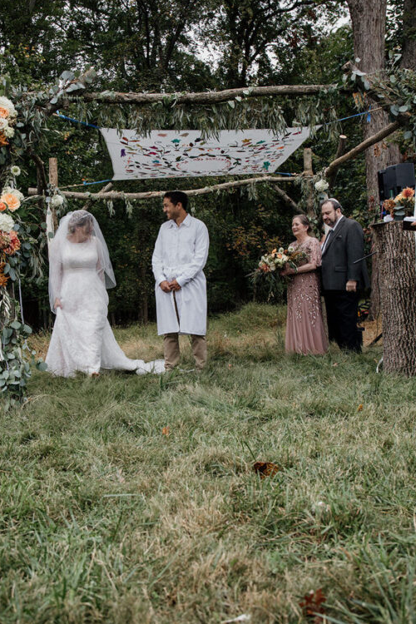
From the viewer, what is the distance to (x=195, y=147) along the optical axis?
6.84 metres

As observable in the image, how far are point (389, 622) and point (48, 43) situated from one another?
20561 millimetres

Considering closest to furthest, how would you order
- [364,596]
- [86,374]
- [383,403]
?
[364,596] → [383,403] → [86,374]

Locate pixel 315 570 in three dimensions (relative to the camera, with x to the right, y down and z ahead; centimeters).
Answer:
(37, 88, 188)

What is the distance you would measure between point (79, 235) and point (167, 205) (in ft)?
3.65

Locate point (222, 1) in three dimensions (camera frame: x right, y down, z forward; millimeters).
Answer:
(420, -8975, 16101)

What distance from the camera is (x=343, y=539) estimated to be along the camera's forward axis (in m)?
2.11

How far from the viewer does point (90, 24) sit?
1823cm

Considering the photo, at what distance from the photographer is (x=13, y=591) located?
5.86ft

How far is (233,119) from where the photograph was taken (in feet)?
17.9

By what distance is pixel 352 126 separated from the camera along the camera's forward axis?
57.6 ft

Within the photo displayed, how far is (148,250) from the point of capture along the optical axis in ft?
51.2

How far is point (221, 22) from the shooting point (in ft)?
56.6

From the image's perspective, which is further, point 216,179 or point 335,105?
point 216,179

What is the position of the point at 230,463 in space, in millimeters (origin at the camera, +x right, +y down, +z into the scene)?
(122, 804, 2949)

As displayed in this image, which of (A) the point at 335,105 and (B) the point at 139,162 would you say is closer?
(A) the point at 335,105

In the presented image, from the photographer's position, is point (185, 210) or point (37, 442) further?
point (185, 210)

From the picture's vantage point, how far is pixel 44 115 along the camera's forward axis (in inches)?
196

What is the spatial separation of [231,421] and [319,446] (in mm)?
800

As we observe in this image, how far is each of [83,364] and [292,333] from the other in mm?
2669

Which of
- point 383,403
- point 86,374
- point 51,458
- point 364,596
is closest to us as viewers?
point 364,596

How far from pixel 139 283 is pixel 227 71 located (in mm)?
7264

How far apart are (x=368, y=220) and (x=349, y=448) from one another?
794cm
